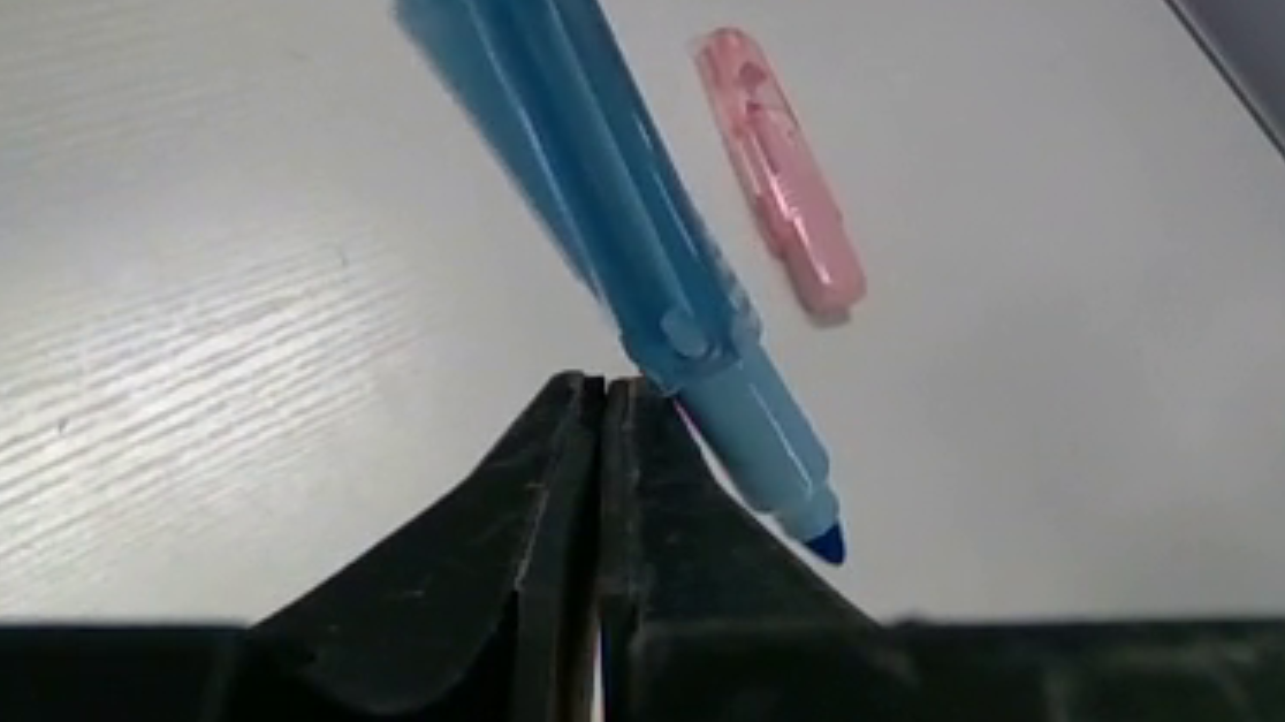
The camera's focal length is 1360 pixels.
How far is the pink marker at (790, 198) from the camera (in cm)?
48.6
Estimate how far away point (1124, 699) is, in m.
0.03
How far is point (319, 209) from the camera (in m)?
0.37
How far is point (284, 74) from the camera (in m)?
0.39
